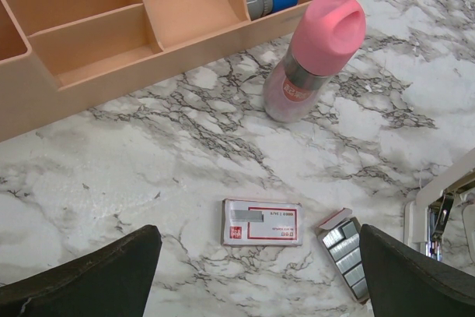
Relative to the gripper, how far over to the left or right is the pink-capped bottle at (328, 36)?
1: right 1.6 in 2: left 1.6 in
Answer: 1
Along the gripper's pointing direction, would the pink-capped bottle lie beyond a 10 in advance?
1: Yes 2: No
Answer: 2
